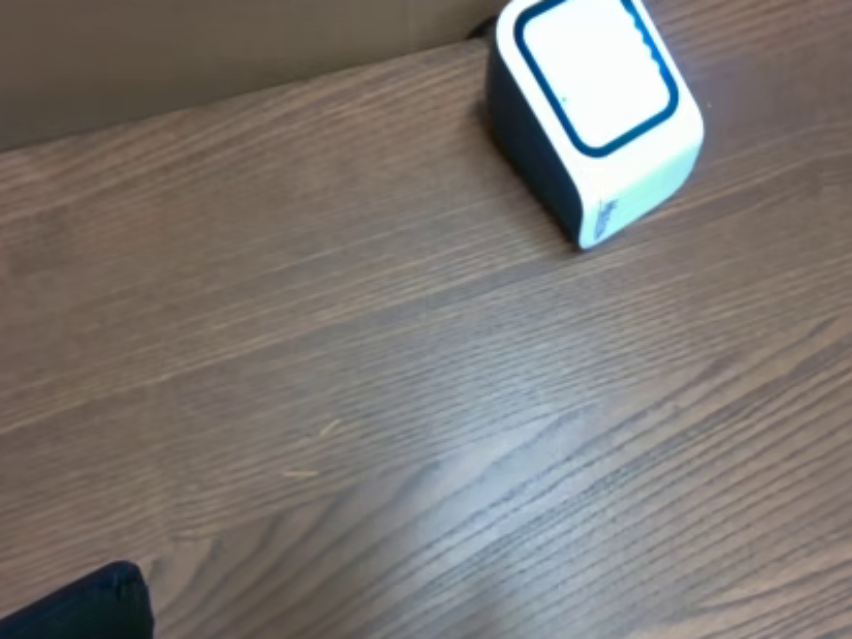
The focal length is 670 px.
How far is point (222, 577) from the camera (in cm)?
33.8
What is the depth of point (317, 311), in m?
0.383
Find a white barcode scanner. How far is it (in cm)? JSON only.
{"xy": [596, 116], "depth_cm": 35.2}
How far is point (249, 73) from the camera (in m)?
0.405
